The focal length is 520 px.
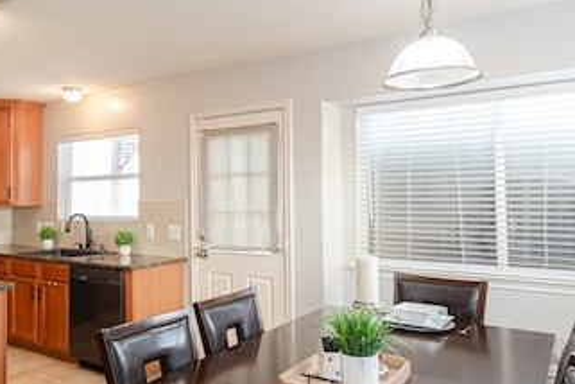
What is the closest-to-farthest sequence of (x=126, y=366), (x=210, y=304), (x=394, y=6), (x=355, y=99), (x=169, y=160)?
(x=126, y=366) < (x=210, y=304) < (x=394, y=6) < (x=355, y=99) < (x=169, y=160)

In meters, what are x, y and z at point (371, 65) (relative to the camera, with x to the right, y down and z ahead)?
(0.51, -0.81, 3.47)

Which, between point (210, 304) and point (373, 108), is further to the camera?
point (373, 108)

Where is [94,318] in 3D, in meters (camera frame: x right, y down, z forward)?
(-1.50, 0.98, 3.88)

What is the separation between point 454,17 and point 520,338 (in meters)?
1.76

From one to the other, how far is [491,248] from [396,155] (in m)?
0.82

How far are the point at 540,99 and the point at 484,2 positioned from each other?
2.34 ft

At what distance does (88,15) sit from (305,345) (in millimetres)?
2070

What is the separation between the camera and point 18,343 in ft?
14.8

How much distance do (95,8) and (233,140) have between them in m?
1.59

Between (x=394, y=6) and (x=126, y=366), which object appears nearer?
(x=126, y=366)

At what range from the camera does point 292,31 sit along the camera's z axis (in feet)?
10.7

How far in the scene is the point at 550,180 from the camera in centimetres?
329

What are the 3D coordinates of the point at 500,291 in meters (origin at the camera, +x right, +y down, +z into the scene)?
(1.21, 0.58, 3.33)

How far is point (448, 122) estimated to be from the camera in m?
3.55

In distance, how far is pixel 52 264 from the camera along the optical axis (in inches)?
163

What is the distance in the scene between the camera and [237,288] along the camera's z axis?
402cm

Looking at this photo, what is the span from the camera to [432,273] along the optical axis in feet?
11.7

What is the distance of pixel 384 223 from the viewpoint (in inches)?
148

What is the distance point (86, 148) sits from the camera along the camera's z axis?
4914 millimetres

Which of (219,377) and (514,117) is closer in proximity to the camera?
(219,377)

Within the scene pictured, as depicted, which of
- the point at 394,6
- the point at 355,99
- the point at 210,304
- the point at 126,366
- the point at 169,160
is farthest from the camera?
the point at 169,160

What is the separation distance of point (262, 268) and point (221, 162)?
0.88m
